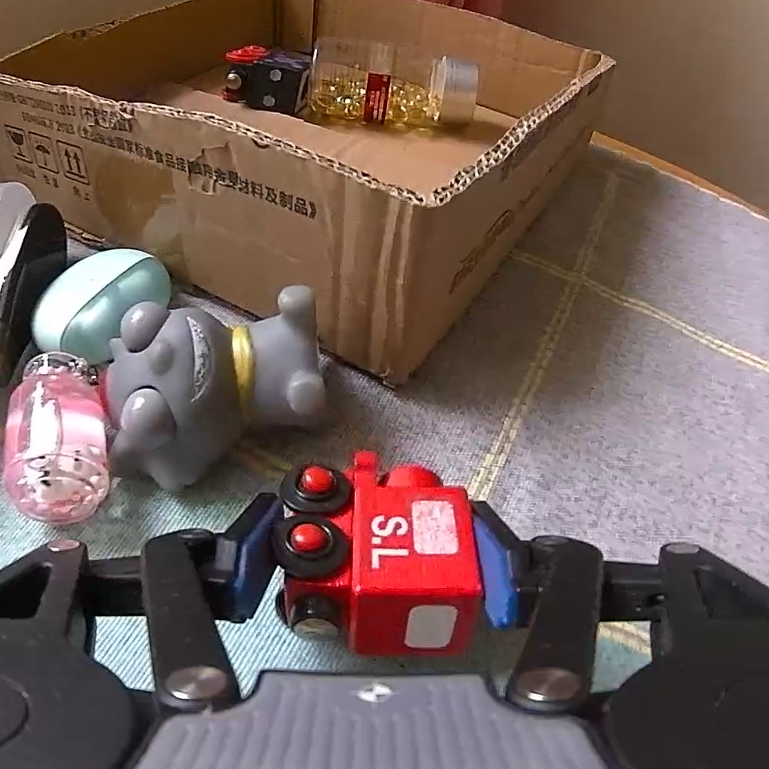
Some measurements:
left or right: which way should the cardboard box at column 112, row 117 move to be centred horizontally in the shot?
Right.

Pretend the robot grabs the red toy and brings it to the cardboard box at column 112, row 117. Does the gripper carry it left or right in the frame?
Left.

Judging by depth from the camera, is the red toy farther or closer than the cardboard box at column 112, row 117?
Closer.

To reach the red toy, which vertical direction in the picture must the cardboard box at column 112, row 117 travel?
Down.

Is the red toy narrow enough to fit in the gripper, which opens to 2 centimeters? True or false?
False.

